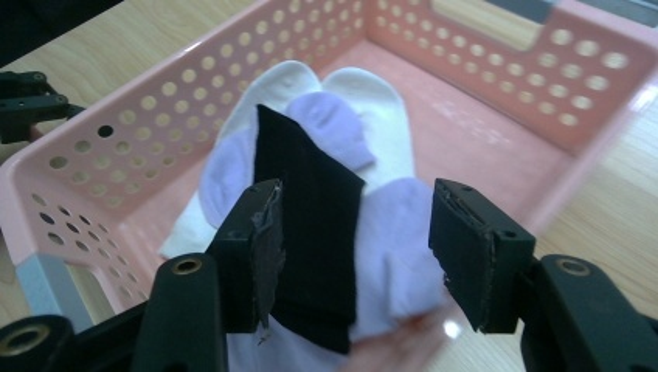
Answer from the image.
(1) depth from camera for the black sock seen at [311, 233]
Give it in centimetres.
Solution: approx. 17.5 cm
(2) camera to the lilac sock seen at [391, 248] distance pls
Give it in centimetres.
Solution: approx. 20.2 cm
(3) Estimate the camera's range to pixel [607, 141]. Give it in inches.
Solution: approx. 5.6 in
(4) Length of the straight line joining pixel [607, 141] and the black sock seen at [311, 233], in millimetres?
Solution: approx. 138 mm
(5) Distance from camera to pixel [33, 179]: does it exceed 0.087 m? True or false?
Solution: true
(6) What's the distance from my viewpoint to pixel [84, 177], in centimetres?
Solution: approx. 20.6 cm
